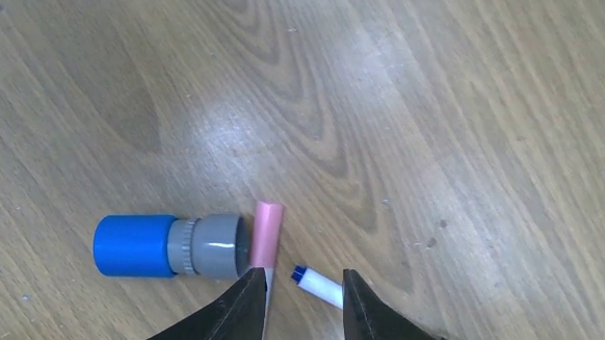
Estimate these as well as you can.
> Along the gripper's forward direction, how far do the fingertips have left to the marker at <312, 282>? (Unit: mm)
Still 22 mm.
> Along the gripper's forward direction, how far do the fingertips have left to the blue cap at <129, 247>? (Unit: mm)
Still 21 mm.
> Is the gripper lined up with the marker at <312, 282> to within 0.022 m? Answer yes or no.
No.
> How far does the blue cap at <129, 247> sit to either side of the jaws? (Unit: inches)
I'd say 2.9 in to the left.
